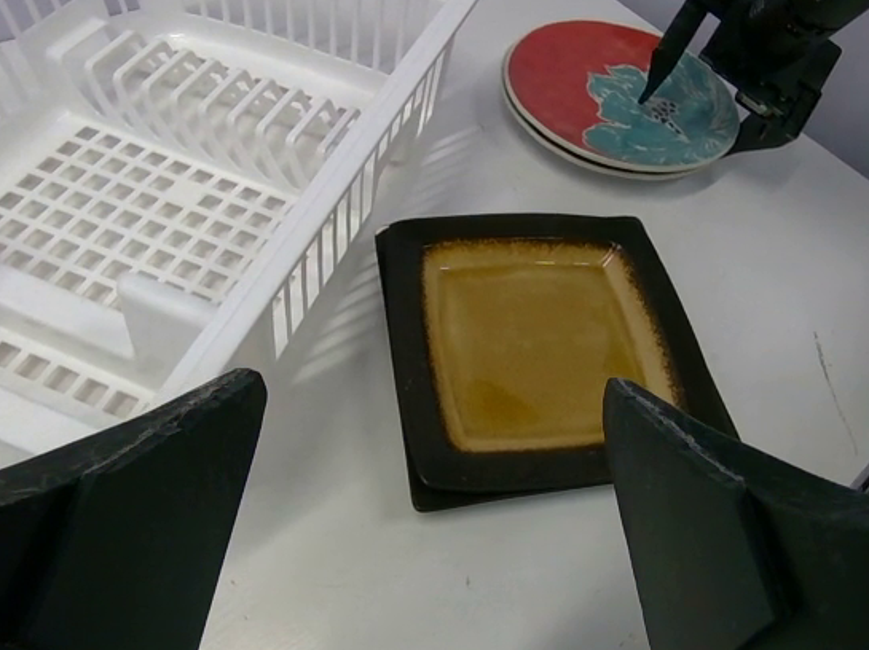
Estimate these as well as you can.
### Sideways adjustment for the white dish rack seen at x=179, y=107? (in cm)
Best guess: 21.4 cm to the left.

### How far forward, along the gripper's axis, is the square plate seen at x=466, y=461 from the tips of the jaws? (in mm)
Still 79 mm.

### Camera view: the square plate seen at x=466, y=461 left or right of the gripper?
From what I can see, right.

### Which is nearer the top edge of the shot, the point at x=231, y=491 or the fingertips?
The fingertips are closer to the top edge than the point at x=231, y=491.

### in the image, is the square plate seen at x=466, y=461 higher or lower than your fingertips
The square plate seen at x=466, y=461 is lower in the image.

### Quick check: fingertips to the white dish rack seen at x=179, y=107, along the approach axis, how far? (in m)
Around 0.356 m forward.

